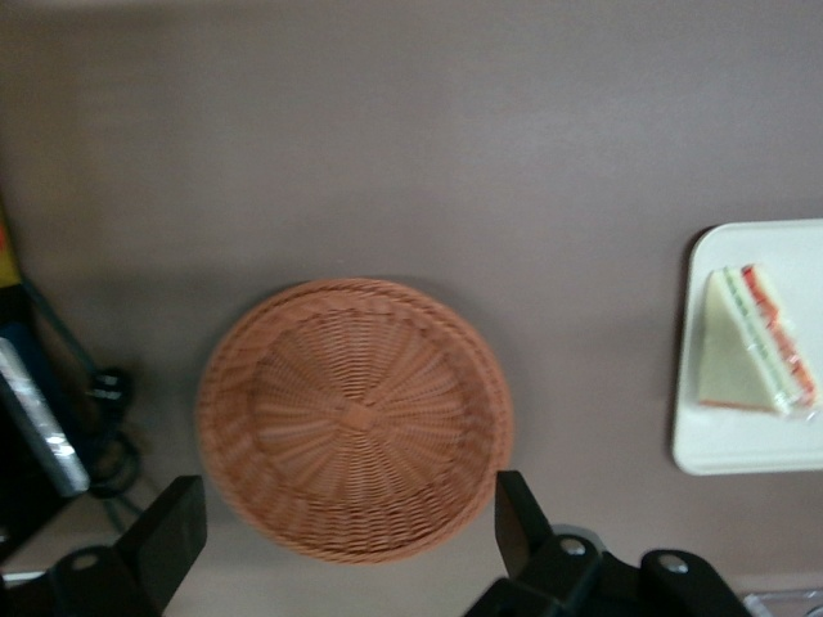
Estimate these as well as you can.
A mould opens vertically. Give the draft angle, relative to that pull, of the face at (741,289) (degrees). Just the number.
40
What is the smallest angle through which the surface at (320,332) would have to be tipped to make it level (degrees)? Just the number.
8
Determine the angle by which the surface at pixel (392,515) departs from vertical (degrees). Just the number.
37
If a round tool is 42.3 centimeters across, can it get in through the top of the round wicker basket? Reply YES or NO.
NO
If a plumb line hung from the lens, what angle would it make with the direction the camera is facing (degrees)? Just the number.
14
